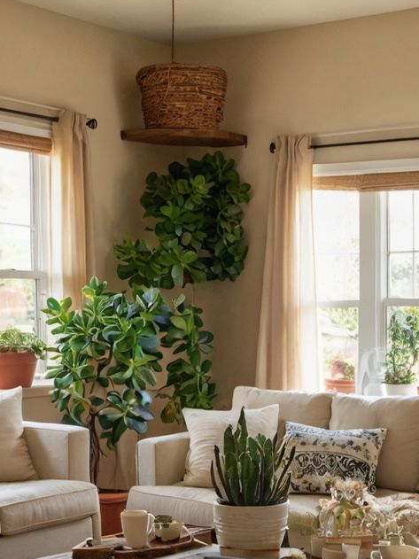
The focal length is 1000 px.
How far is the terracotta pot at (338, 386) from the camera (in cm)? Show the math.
Endpoints: (325, 385), (355, 387)
Actual size: about 18.1 cm
Size in the image = sqrt((355 - 325)^2 + (387 - 385)^2) = 30 px
Depth = focal length * actual size / size in the image = 1000 * 18.1 / 30 = 603.3 cm
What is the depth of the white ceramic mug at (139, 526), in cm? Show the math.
Endpoints: (137, 510), (137, 549)
Actual size: about 13.4 cm
Size in the image = 549 - 510 = 39 px
Depth = focal length * actual size / size in the image = 1000 * 13.4 / 39 = 343.6 cm
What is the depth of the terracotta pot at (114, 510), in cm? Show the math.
Endpoints: (113, 491), (113, 534)
Actual size: about 23.5 cm
Size in the image = 534 - 491 = 43 px
Depth = focal length * actual size / size in the image = 1000 * 23.5 / 43 = 546.5 cm
